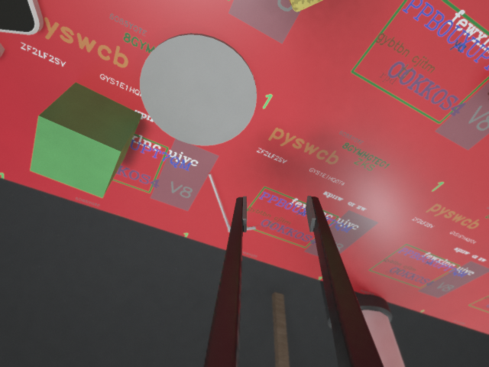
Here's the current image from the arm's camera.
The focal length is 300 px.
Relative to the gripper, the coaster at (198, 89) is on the left.
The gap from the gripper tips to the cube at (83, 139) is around 13.4 cm.
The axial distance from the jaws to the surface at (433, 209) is 10.3 cm.
